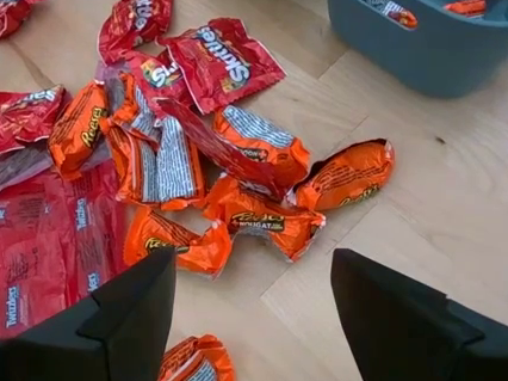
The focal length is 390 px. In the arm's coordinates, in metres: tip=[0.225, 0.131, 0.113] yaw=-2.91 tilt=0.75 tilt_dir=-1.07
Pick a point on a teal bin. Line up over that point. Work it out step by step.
Teal bin: at (444, 56)
Where the gripper would land: (287, 298)
Offset right in the picture: about 0.097 m
Offset up in the picture: about 0.126 m
Picture right, in the arm's axes = (cos(yaw), sin(yaw)) = (cos(-2.91), sin(-2.91)) = (-0.973, -0.230)
Picture up, in the arm's axes = (-sin(yaw), cos(yaw)) = (0.230, -0.973)
Move = offset right * picture right + offset up * picture up = 0.097 * (-0.973, -0.230) + 0.126 * (0.230, -0.973) = (-0.065, -0.145) m
Goal = tip + move = (0.225, 0.131) + (-0.065, -0.145) = (0.160, -0.014) m
Length of the move = sqrt((-0.065)^2 + (-0.145)^2) = 0.159 m
Lined up before the move (within 0.02 m)? 0.159 >= 0.02, so no
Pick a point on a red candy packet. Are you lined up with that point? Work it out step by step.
Red candy packet: at (229, 66)
Where the gripper would land: (287, 298)
Offset right in the picture: about -0.032 m
Offset up in the picture: about 0.163 m
Picture right, in the arm's axes = (cos(yaw), sin(yaw)) = (cos(-2.91), sin(-2.91)) = (-0.973, -0.230)
Picture up, in the arm's axes = (-sin(yaw), cos(yaw)) = (0.230, -0.973)
Move = offset right * picture right + offset up * picture up = -0.032 * (-0.973, -0.230) + 0.163 * (0.230, -0.973) = (0.069, -0.151) m
Goal = tip + move = (0.225, 0.131) + (0.069, -0.151) = (0.294, -0.020) m
Length of the move = sqrt(0.069^2 + (-0.151)^2) = 0.166 m
Lined up (within 0.02 m)? 0.166 >= 0.02, so no
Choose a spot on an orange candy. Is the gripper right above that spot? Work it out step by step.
Orange candy: at (154, 232)
Where the gripper would land: (287, 298)
Offset right in the picture: about -0.079 m
Offset up in the picture: about 0.039 m
Picture right, in the arm's axes = (cos(yaw), sin(yaw)) = (cos(-2.91), sin(-2.91)) = (-0.973, -0.230)
Picture up, in the arm's axes = (-sin(yaw), cos(yaw)) = (0.230, -0.973)
Move = offset right * picture right + offset up * picture up = -0.079 * (-0.973, -0.230) + 0.039 * (0.230, -0.973) = (0.086, -0.020) m
Goal = tip + move = (0.225, 0.131) + (0.086, -0.020) = (0.311, 0.111) m
Length of the move = sqrt(0.086^2 + (-0.020)^2) = 0.088 m
Lined up (within 0.02 m)? 0.088 >= 0.02, so no
